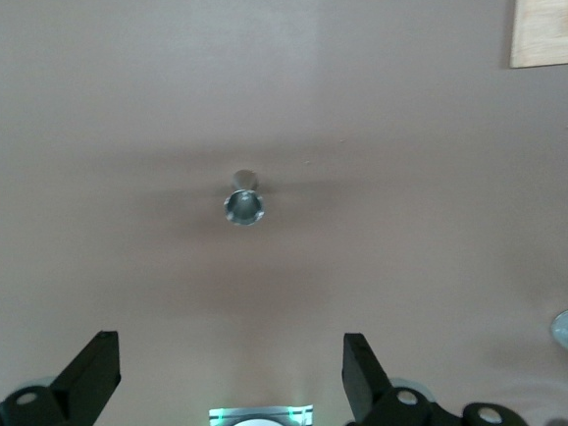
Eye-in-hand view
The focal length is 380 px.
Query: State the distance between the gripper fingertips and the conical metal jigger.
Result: approximately 32.5 cm
